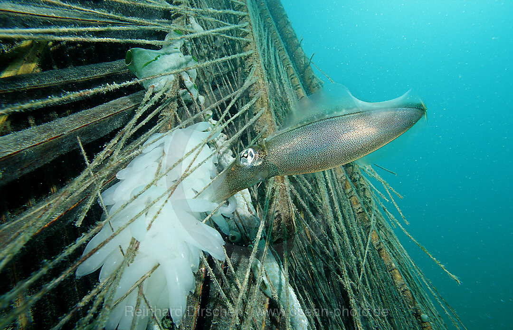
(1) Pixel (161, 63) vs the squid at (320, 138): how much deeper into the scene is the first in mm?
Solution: 92 millimeters.
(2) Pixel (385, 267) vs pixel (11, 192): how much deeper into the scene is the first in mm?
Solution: 109 millimeters.
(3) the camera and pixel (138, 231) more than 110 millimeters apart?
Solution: Yes.
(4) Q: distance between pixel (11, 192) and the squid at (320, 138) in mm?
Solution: 372 millimeters.
